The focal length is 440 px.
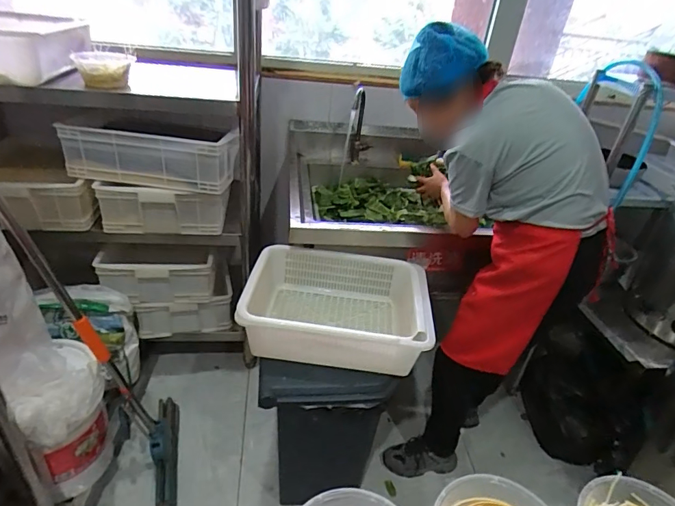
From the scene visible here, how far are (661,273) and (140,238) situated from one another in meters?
1.680

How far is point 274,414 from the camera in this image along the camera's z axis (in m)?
1.674

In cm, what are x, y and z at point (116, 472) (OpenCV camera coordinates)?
(-69.3, 69.0, 138.5)

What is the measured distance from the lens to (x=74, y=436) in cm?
109.5

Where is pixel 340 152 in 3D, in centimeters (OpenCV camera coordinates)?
(1.1, -34.5, 151.8)

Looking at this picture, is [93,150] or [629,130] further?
[629,130]

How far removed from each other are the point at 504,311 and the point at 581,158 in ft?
1.287

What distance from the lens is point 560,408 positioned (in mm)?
1555

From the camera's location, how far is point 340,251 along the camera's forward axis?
4.228 feet

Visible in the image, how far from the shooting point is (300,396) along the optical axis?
3.557 ft

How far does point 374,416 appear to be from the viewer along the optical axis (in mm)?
1132

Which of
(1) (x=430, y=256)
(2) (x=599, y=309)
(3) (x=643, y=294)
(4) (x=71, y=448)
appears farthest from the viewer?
(2) (x=599, y=309)

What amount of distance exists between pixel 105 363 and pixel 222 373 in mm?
667

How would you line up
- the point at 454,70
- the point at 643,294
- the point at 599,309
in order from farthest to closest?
the point at 599,309 > the point at 643,294 > the point at 454,70

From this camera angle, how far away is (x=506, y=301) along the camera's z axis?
1.079 metres

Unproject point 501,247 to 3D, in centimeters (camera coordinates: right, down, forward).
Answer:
(40.0, -1.4, 107.7)

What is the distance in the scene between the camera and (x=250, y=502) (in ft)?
4.584

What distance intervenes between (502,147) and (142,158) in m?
0.856

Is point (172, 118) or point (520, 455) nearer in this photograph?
point (172, 118)

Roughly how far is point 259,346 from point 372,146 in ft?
2.643

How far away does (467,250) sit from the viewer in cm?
136.7

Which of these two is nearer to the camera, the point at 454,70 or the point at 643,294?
the point at 454,70

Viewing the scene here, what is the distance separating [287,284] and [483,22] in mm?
1133
